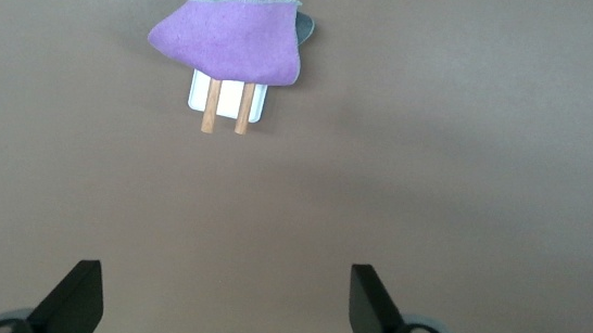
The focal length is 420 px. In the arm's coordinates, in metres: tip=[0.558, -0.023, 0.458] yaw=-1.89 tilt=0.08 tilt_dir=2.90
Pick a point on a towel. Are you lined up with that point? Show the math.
Towel: at (235, 42)
Going straight down, the gripper lands at: (244, 128)
Offset right in the image ~ -0.008 m
Offset up in the image ~ 0.103 m
Image right, in the arm's axes = (cos(yaw), sin(yaw)) = (cos(-1.89), sin(-1.89)) = (-0.314, -0.949)
Image up, in the arm's axes = (-sin(yaw), cos(yaw)) = (0.949, -0.314)
Move = offset right * image right + offset up * image up = -0.008 * (-0.314, -0.949) + 0.103 * (0.949, -0.314) = (0.100, -0.025) m
Goal = tip + move = (0.558, -0.023) + (0.100, -0.025) = (0.658, -0.048) m
Distance to move = sqrt(0.100**2 + (-0.025)**2) = 0.103 m
Lined up (within 0.02 m)? 0.103 >= 0.02, so no
